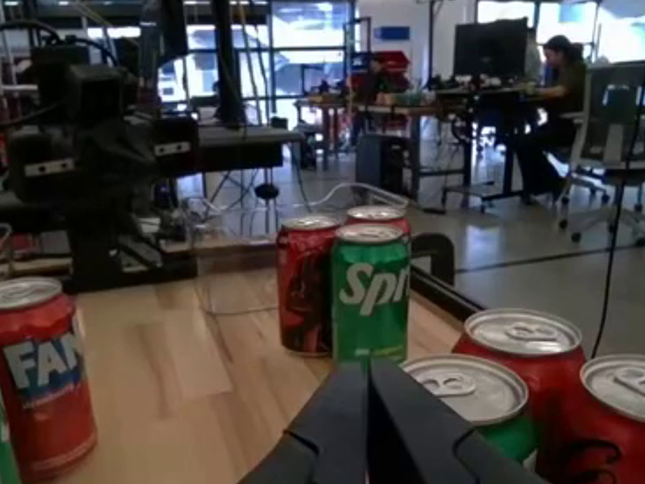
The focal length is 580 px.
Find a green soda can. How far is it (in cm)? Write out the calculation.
Location: (373, 247)
Edge pixels: (333, 293), (408, 293)
Apparent size = 408 - 333 = 75 px
True size ≈ 6.1 cm
Distance from the camera = focal length · true size / apparent size = 580 · 6.1 / 75 = 47.2 cm
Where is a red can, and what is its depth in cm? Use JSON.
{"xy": [21, 308], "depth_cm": 34.0}
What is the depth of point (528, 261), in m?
3.52
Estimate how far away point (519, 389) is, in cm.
23.0
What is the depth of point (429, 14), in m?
5.10
